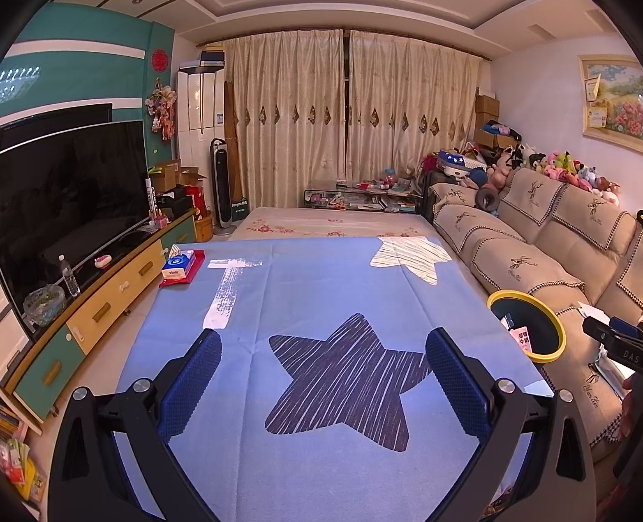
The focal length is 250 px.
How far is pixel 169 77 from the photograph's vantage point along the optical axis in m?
1.727

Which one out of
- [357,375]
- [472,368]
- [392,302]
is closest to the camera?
[472,368]

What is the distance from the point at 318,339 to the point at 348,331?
4.6cm

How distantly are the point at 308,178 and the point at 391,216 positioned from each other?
106.7cm

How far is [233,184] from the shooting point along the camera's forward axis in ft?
8.570

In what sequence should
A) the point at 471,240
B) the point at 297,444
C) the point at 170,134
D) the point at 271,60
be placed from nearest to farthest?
the point at 297,444 → the point at 471,240 → the point at 170,134 → the point at 271,60

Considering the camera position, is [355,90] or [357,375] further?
[355,90]

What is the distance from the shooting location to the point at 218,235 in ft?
7.956

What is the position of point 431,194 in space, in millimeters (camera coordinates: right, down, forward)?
(1073, -649, 2238)

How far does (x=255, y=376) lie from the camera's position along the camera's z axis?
0.904 ft

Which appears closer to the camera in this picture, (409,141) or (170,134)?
(170,134)

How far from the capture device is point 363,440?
20.8cm

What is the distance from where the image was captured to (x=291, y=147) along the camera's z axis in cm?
265.3

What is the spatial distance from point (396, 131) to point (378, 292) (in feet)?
8.920

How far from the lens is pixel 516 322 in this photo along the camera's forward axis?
50.5 cm

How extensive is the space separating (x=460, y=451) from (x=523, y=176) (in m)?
2.329

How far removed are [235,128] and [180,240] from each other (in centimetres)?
152.5

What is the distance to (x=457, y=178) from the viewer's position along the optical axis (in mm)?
2067

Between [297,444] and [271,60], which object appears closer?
[297,444]

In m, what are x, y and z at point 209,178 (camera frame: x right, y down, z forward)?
(-1.144, -0.840, 2.305)

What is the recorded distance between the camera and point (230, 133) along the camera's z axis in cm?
245.1

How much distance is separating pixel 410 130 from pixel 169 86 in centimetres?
264.2

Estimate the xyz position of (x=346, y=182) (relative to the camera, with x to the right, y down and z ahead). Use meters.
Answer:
(0.290, -0.895, 2.798)
